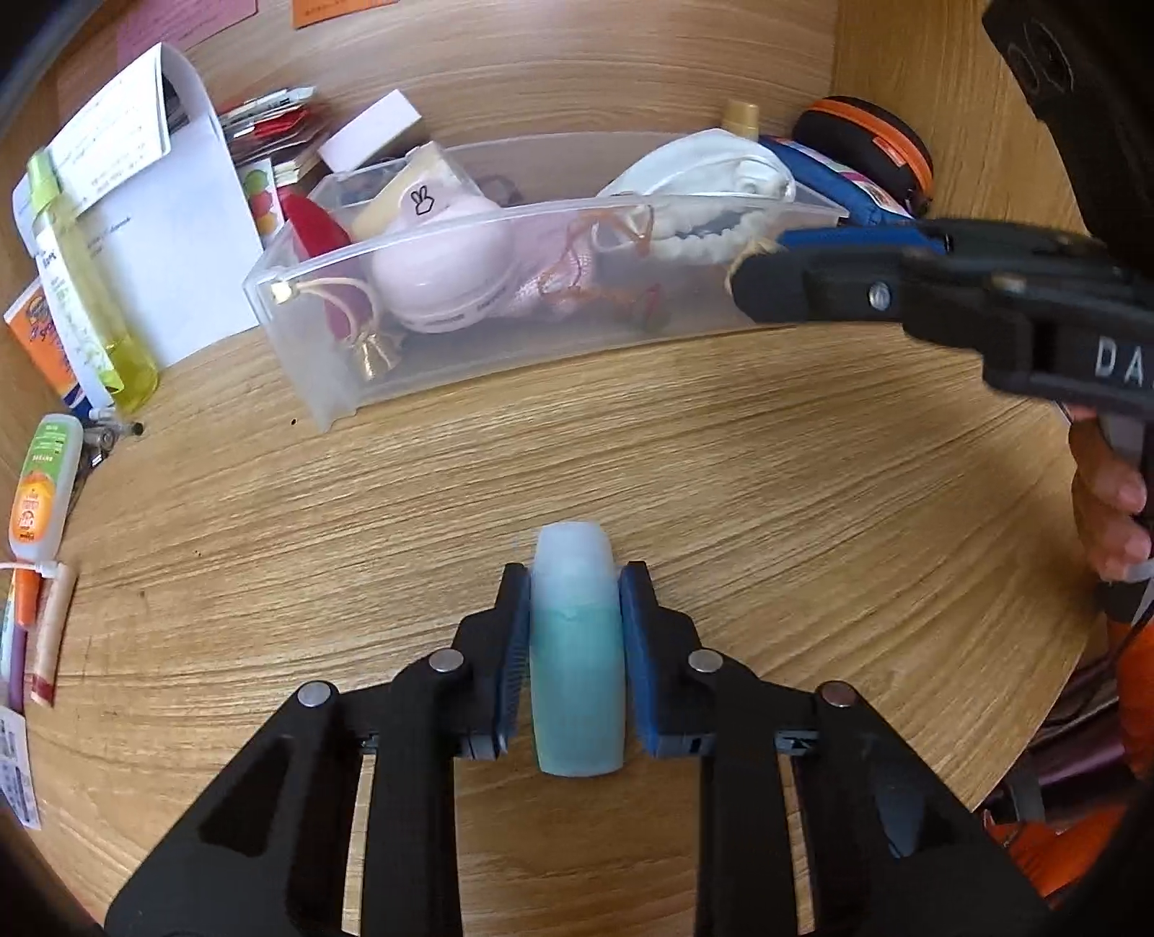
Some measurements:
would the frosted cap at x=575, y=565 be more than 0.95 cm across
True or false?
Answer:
True.
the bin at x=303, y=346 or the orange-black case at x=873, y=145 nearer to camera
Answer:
bin
